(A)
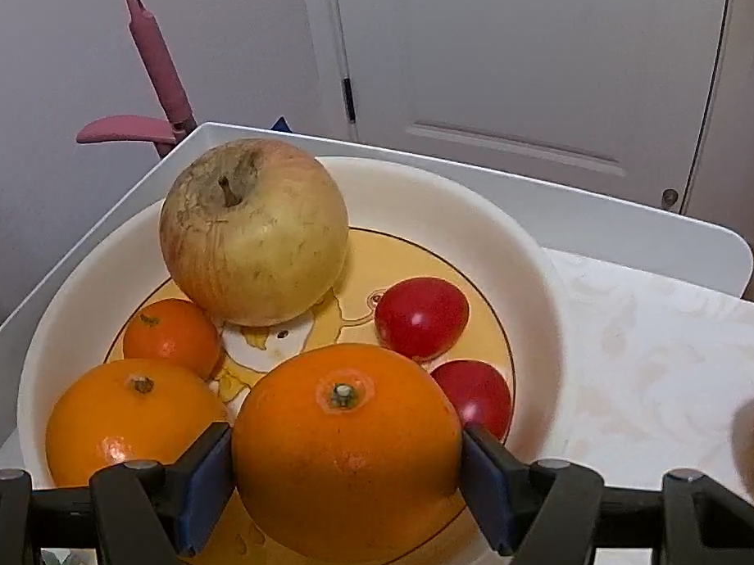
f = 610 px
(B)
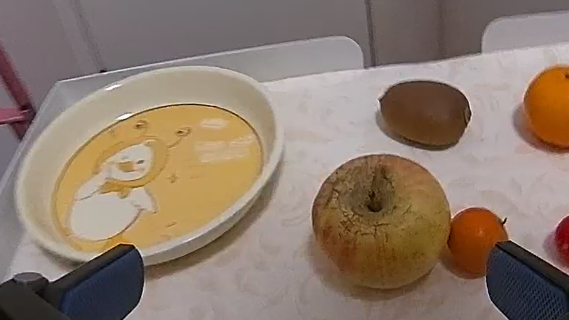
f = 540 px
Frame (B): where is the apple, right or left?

right

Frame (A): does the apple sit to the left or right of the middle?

left

